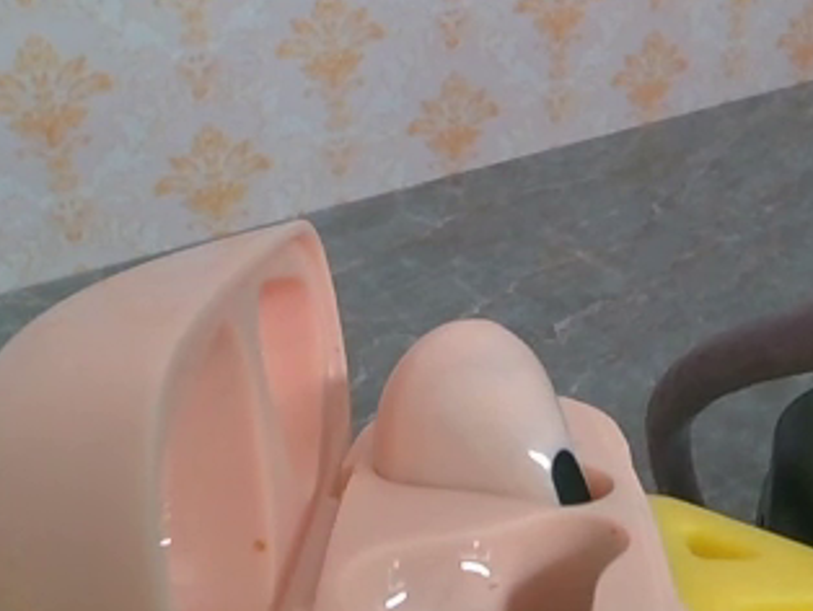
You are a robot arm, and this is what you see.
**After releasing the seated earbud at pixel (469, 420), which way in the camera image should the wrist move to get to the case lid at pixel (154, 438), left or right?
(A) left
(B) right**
A

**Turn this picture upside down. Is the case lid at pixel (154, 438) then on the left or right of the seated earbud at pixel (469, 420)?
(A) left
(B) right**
B

